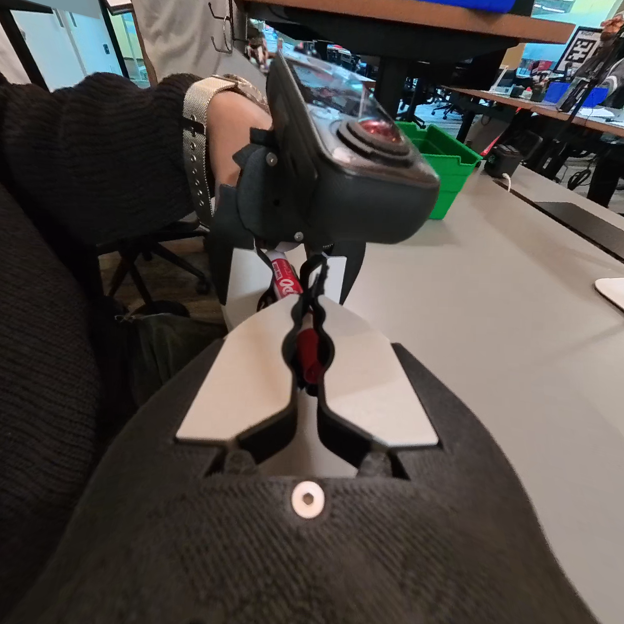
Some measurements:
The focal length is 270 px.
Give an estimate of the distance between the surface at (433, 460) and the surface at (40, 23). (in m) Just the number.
5.25
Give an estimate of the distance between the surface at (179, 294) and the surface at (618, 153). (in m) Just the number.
2.38
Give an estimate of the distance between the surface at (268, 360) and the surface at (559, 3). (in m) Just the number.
7.49
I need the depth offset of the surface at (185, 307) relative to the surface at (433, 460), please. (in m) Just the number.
1.16
